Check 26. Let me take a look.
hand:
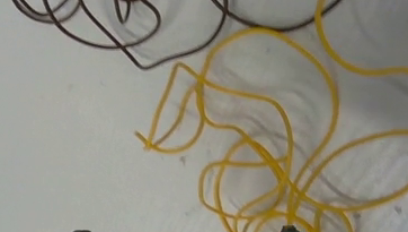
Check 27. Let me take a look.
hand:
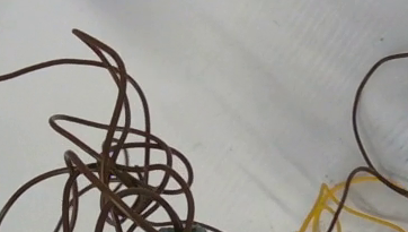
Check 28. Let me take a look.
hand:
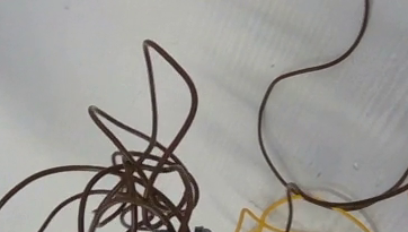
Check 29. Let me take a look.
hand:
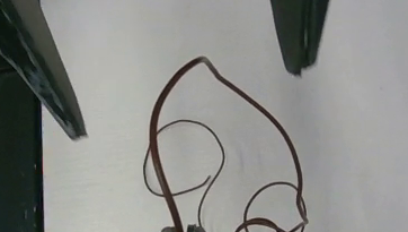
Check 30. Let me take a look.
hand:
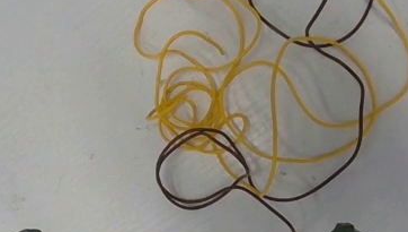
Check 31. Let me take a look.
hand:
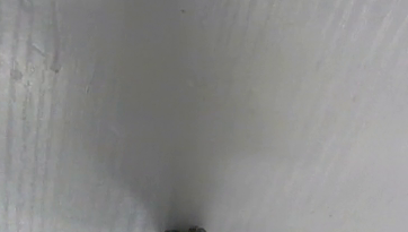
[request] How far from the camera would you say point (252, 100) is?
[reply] Point (252, 100) appears at a camera distance of 127 millimeters.
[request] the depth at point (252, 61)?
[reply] The camera's distance to point (252, 61) comes out to 122 millimeters.
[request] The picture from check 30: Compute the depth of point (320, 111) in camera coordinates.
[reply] From the lens, point (320, 111) is about 269 millimeters away.
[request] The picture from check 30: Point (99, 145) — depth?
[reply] Point (99, 145) sits 287 millimeters from the camera.
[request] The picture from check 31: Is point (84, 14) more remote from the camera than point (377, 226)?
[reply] Nope.
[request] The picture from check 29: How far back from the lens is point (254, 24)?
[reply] From the lens, point (254, 24) is about 458 millimeters away.
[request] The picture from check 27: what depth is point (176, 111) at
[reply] Point (176, 111) is at a depth of 300 millimeters.
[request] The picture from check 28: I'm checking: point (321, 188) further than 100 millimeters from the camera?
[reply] Yep.
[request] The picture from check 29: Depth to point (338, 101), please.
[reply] Point (338, 101) has a depth from the camera of 421 millimeters.
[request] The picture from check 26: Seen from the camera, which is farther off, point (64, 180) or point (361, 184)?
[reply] Between point (64, 180) and point (361, 184), the more distant from the lens is point (64, 180).
